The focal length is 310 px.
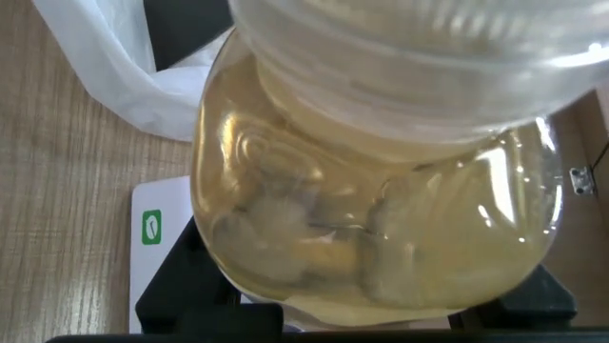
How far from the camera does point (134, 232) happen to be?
0.556 ft

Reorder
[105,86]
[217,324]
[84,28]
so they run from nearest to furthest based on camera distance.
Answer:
1. [217,324]
2. [84,28]
3. [105,86]

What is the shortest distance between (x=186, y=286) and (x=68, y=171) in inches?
5.13

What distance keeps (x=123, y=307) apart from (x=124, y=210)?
0.174 ft

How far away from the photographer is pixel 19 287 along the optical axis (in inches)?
5.42

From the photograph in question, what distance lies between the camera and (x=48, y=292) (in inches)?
5.69

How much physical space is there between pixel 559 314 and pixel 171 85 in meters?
0.16

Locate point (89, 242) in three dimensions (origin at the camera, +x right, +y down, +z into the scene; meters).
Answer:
(-0.112, 0.038, 0.161)

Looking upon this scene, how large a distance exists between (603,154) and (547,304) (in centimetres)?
37.4

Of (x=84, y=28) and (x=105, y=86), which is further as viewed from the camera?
(x=105, y=86)

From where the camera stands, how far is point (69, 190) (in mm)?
158

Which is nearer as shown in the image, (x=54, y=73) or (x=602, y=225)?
(x=54, y=73)

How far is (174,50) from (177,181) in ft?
0.23

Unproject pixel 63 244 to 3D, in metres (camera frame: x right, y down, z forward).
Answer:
(-0.119, 0.036, 0.152)

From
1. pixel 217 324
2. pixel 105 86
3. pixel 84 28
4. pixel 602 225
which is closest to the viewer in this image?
pixel 217 324

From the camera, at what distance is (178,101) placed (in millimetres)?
149

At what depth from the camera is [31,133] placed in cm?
15.0

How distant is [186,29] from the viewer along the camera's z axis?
0.515 feet

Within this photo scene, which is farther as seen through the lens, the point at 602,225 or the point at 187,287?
the point at 602,225

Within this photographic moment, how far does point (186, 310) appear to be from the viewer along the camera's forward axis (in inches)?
2.62

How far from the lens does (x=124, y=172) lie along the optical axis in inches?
7.09

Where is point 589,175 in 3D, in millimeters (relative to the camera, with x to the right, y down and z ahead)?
(321, 6, 346)

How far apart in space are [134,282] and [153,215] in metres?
0.04
